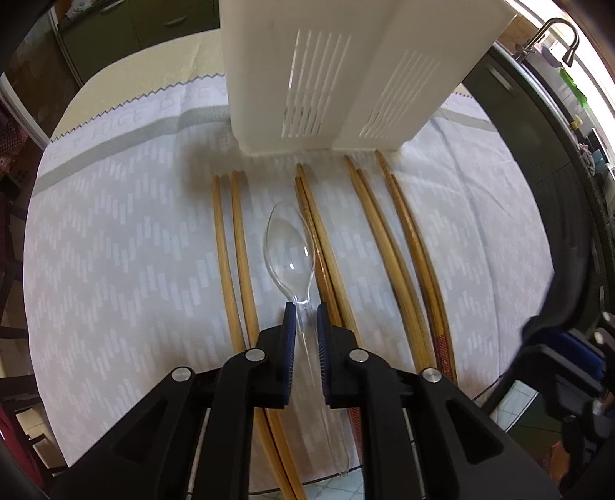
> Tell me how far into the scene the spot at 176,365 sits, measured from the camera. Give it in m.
0.114
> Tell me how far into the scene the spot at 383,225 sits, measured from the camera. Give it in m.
0.154
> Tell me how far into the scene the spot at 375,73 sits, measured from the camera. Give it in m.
0.092
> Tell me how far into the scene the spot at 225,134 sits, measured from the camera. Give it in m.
0.154
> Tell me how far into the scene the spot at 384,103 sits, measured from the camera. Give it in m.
0.117
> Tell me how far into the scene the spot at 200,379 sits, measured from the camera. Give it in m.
0.070
